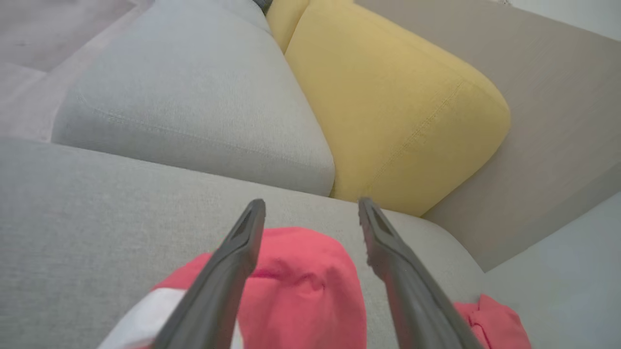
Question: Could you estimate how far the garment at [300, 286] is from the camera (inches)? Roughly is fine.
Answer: Roughly 6 in.

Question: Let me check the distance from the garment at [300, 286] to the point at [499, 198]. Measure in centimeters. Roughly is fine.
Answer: Looks like 68 cm.

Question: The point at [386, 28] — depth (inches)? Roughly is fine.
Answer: Around 27 in.

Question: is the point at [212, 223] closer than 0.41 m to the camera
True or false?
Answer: true

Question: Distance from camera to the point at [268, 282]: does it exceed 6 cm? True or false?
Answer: true

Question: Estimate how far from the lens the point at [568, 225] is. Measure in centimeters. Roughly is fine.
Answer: 66 cm or so.

